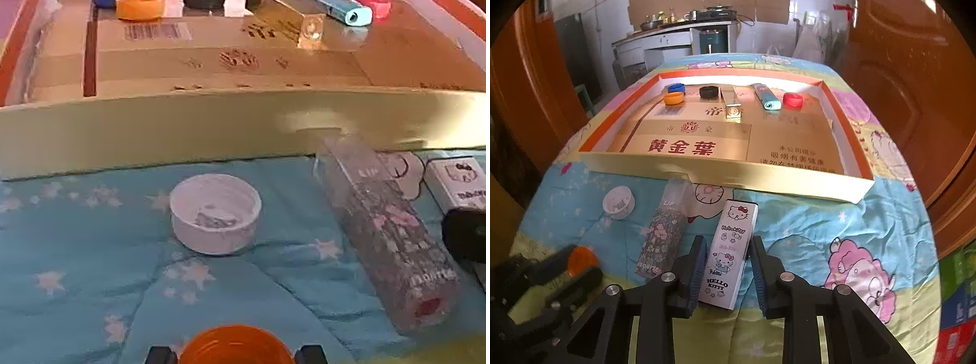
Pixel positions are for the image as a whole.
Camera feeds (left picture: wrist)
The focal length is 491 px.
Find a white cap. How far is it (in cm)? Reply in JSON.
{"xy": [216, 212], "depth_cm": 16.4}
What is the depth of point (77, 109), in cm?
16.4
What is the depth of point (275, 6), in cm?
27.8
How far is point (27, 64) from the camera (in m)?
0.226
